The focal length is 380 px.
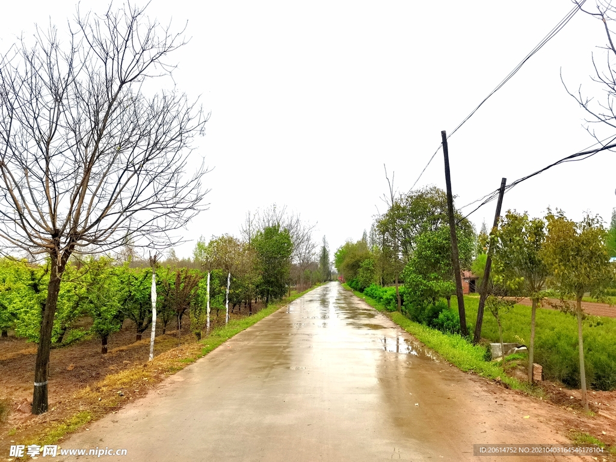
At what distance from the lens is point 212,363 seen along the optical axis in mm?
9203

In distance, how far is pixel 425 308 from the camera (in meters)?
17.4

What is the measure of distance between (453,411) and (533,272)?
4.05 metres

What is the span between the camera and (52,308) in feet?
21.0

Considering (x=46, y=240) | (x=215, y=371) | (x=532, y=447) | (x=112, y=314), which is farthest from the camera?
(x=112, y=314)

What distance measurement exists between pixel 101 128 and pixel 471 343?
11.4m

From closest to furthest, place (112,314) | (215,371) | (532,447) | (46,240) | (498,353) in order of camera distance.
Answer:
(532,447)
(46,240)
(215,371)
(498,353)
(112,314)

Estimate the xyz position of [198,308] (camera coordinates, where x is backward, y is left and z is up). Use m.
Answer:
(-17.67, 5.02, -3.58)

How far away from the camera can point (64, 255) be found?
247 inches

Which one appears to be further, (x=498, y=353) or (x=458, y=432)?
(x=498, y=353)

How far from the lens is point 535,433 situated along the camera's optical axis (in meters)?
5.00

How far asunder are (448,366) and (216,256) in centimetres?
1153

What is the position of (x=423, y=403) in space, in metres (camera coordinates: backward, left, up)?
(-6.10, -1.83, -2.74)

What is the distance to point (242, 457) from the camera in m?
4.16

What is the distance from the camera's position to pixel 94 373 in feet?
33.6

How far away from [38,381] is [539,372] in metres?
10.3

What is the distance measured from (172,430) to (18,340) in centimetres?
1495

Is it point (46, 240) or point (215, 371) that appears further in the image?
point (215, 371)

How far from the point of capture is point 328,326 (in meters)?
16.0

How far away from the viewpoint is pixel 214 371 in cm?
830

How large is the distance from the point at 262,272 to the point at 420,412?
20.5m

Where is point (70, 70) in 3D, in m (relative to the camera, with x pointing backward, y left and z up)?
(-6.23, 3.86, 2.60)

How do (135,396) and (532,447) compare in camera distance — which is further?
(135,396)
